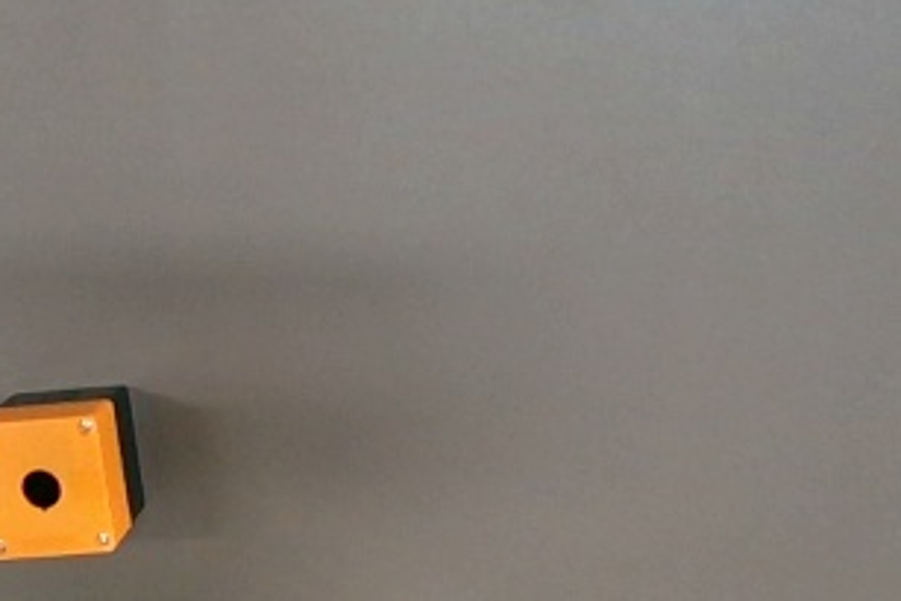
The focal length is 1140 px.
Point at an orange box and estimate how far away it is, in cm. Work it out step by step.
Location: (54, 455)
Endpoints: (49, 394), (63, 555)
Size in pixels = sqrt((63 - 49)**2 + (555 - 394)**2) = 162 px
True size ~ 8.8 cm
Depth = focal length * true size / size in pixels = 1140 * 8.8 / 162 = 61.9 cm
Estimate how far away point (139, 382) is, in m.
0.664
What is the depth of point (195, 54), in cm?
62.8
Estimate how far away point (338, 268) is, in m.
0.646
